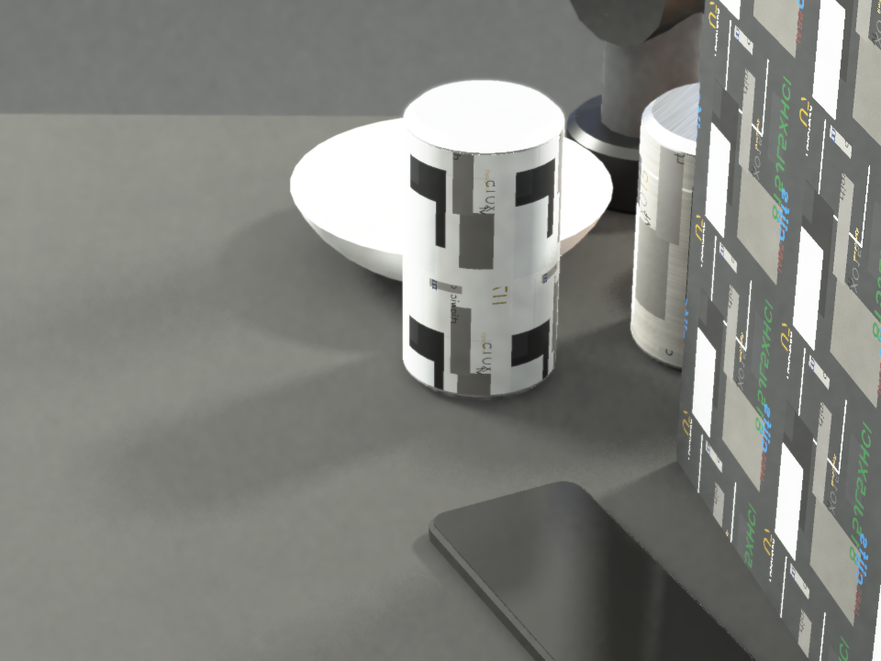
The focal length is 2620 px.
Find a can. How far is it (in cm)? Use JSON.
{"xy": [482, 238], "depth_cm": 106.7}
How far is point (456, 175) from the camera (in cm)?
105.5
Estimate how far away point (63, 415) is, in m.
1.10
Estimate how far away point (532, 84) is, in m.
3.06
